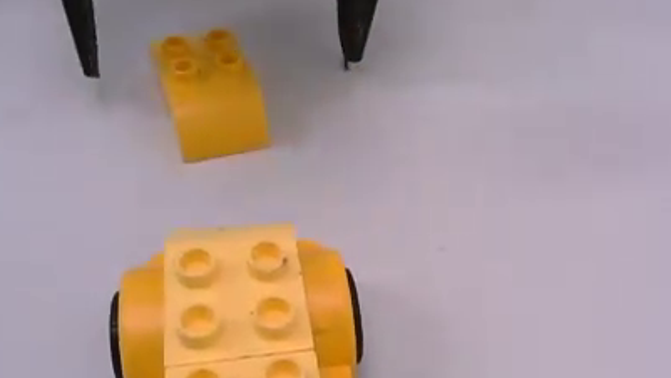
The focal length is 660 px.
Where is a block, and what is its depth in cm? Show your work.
Location: (208, 79)
Opposite edges: (169, 106), (257, 80)
Apparent size = √((257 − 169)² + (106 − 80)²) = 92 px
Actual size ≈ 3.2 cm
Depth = focal length × actual size / apparent size = 660 × 3.2 / 92 = 23.0 cm
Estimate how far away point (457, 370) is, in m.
0.185
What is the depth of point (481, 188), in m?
0.235
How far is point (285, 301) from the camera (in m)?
0.144
